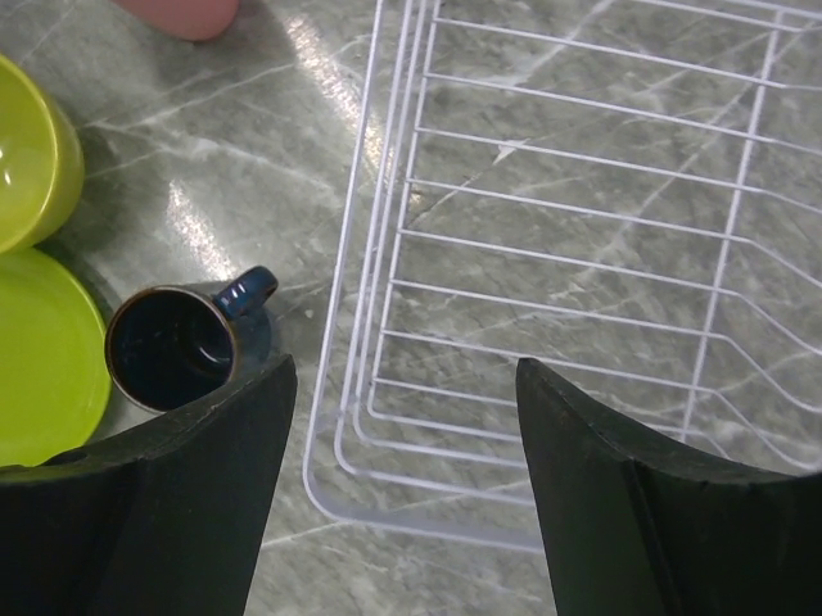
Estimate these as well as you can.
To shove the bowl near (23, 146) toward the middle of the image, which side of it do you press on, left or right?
left

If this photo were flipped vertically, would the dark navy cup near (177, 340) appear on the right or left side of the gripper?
left

